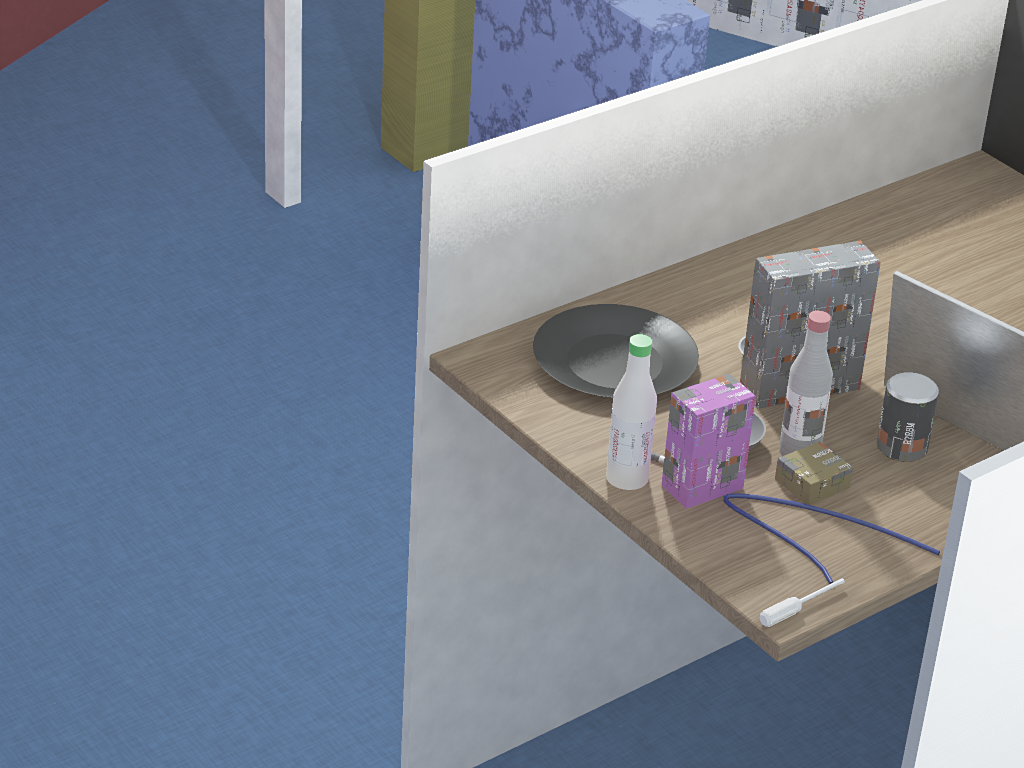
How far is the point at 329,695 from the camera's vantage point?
14.584 feet

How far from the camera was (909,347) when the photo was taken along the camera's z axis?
3625 mm

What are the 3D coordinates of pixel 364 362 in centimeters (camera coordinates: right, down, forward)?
(-31.3, -4.6, 530.1)

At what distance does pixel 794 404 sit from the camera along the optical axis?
11.484ft

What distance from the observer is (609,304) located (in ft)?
12.522

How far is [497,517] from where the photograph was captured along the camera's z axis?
158.02 inches

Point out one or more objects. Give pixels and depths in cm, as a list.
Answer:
- screwdriver [791,606]: 326.0 cm
- box [789,309]: 356.5 cm

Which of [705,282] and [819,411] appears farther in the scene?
[705,282]

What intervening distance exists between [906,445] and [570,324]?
1.829 feet

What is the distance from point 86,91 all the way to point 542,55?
144.7cm

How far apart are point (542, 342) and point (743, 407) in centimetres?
43.7

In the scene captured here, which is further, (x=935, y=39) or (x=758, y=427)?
(x=935, y=39)

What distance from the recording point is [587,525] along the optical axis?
4171 millimetres

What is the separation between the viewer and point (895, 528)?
3438mm

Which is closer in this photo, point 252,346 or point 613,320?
point 613,320

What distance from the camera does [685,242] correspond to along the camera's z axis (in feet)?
12.987

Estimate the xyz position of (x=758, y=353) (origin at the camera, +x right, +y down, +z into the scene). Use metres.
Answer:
(0.357, -0.044, 3.616)

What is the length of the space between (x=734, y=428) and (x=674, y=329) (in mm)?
395
